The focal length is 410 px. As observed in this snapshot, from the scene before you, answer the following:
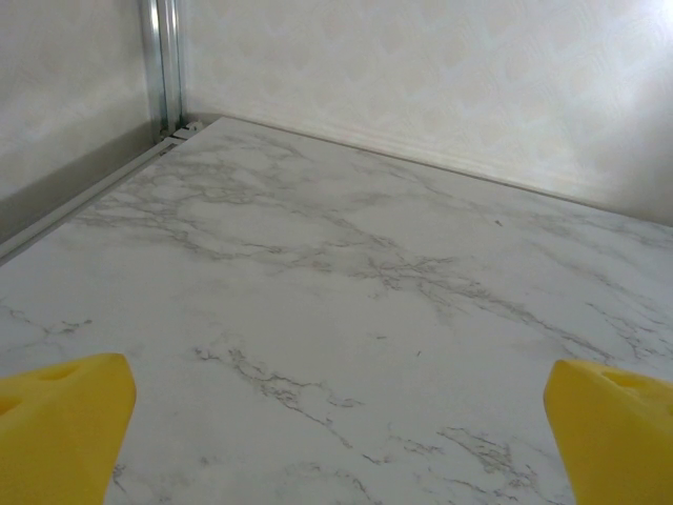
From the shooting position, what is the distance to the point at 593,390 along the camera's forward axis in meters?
0.077

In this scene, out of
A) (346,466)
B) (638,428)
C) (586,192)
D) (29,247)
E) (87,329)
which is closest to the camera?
(638,428)

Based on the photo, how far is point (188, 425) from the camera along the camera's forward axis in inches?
7.73

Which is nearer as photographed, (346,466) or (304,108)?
(346,466)

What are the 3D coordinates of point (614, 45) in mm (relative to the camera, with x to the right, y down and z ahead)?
(260, -190, 378)

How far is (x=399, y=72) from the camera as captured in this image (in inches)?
17.14

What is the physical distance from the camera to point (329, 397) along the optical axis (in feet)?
0.722

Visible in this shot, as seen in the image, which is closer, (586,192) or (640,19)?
(640,19)

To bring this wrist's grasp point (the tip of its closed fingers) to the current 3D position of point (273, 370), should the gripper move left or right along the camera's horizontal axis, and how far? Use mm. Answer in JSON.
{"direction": "left", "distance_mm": 35}

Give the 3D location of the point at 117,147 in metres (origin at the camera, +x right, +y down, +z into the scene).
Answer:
(-0.241, -0.114, 0.453)

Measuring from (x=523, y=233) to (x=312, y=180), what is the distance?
20.9 cm

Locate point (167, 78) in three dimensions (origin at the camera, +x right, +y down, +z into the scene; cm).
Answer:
(-19.8, -20.3, 48.2)

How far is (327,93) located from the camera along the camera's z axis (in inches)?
18.35

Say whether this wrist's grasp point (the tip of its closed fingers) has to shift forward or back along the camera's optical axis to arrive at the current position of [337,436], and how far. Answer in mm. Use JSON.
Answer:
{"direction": "forward", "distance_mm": 108}

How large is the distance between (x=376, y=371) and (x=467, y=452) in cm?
6.2

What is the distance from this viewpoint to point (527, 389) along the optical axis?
0.244 m

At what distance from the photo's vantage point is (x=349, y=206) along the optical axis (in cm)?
37.9

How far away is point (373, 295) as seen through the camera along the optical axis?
0.290 meters

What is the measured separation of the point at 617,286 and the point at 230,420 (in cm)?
32.7

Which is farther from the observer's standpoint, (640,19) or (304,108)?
(304,108)

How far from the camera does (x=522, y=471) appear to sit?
20.3 cm

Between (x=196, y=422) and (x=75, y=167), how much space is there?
32.1cm

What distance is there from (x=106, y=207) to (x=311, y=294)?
0.595 feet

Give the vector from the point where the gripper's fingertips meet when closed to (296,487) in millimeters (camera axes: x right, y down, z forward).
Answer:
(-18, 76, 87)

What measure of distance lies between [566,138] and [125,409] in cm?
47.5

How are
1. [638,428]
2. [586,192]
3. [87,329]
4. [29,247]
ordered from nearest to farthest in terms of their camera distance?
[638,428] → [87,329] → [29,247] → [586,192]

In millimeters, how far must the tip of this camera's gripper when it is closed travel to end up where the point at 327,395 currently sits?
135
